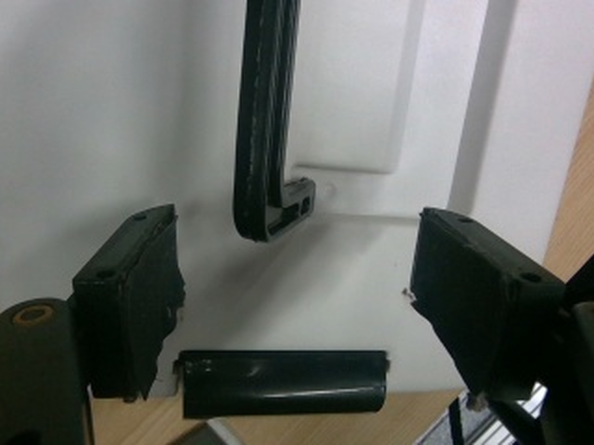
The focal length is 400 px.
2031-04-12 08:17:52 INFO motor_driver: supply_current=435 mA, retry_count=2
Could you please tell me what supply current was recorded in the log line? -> 435 mA
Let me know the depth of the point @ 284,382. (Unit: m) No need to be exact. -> 0.13 m or so.
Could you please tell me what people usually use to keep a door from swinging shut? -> A doorstop
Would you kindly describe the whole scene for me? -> A large white object with shallow raised and recessed lines fills most of the view, with a long dark handle-like part across it and a glossy dark bar along its lower edge. Dark gripper fingers reach in from the left and right. A light brown, wood-like surface shows around the edges.
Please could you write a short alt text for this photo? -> Two dark gripper fingers held over a white object with black fittings.
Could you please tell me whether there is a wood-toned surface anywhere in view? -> Yes, a wood-toned surface can be seen around the edges.
